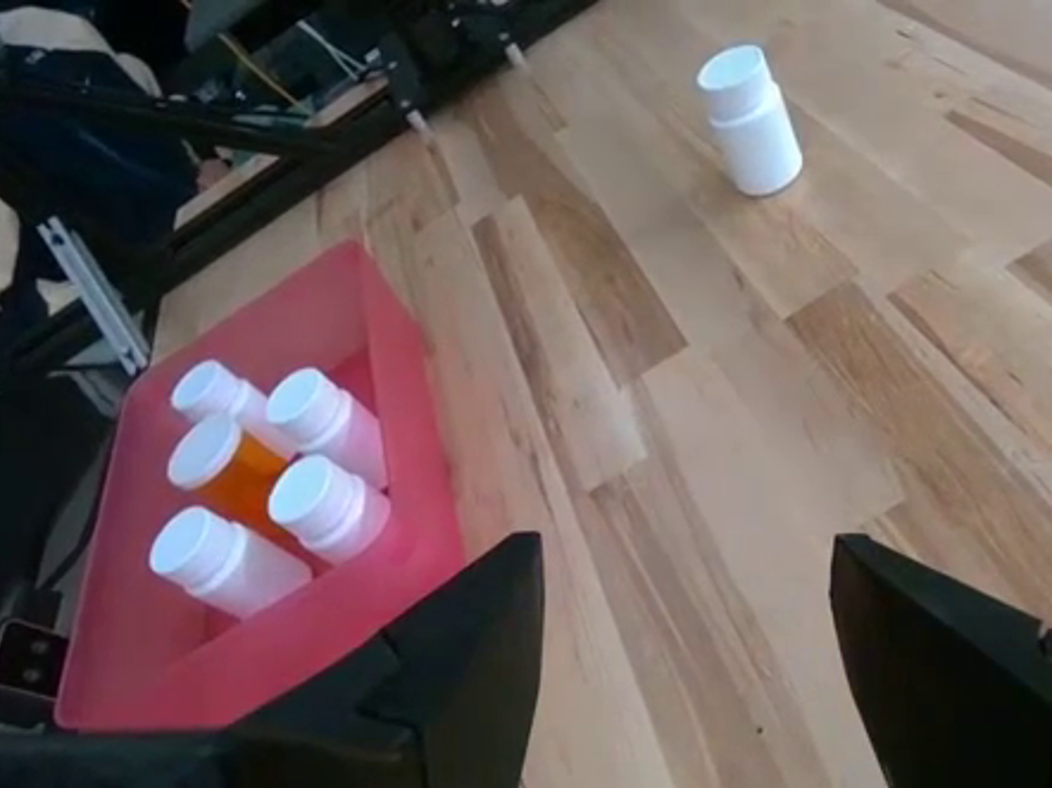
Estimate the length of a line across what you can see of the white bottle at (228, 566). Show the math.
True size ≈ 3.9 cm
Endpoints: (208, 602), (249, 530)
Apparent size = sqrt((249 - 208)^2 + (602 - 530)^2) = 83 px
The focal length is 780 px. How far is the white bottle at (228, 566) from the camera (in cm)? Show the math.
Depth = focal length * true size / apparent size = 780 * 3.9 / 83 = 36.7 cm
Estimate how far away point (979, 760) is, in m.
0.070
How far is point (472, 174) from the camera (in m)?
0.611
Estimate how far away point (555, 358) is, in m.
0.438
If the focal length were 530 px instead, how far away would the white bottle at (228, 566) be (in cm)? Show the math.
Depth = focal length * true size / apparent size = 530 * 3.9 / 83 = 24.9 cm
